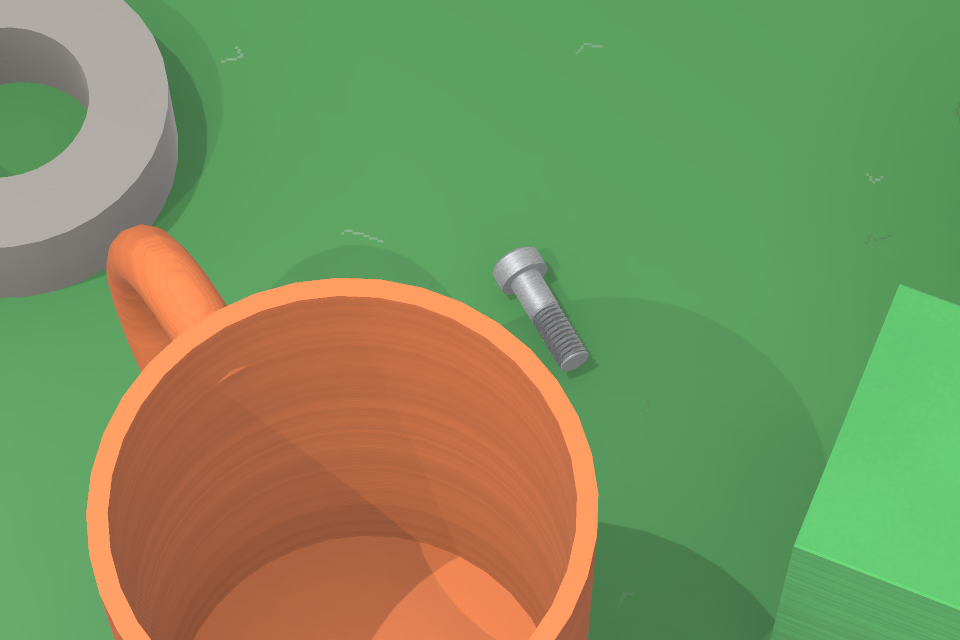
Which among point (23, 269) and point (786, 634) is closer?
point (786, 634)

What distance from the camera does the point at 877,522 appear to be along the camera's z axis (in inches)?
17.43

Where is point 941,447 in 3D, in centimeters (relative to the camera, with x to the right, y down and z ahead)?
(7.3, 2.0, 44.8)

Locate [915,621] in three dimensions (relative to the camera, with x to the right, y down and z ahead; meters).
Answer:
(0.069, 0.047, 0.447)

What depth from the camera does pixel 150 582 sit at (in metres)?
0.44

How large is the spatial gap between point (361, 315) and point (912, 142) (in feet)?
0.51

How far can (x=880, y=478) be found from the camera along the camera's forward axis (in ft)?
1.46

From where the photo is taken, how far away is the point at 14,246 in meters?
0.50

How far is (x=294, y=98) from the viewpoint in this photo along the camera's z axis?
0.54 metres

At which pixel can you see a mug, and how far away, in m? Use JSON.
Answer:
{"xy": [333, 466], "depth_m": 0.466}

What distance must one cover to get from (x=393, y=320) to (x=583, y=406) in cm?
9.7

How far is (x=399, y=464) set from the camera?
1.527ft

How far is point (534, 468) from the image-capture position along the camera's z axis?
432mm

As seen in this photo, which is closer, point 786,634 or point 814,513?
point 814,513

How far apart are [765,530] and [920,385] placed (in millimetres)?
56

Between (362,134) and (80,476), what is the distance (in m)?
0.09

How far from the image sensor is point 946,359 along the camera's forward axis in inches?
17.93

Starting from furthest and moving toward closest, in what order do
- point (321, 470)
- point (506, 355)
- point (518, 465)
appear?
point (321, 470) > point (518, 465) > point (506, 355)
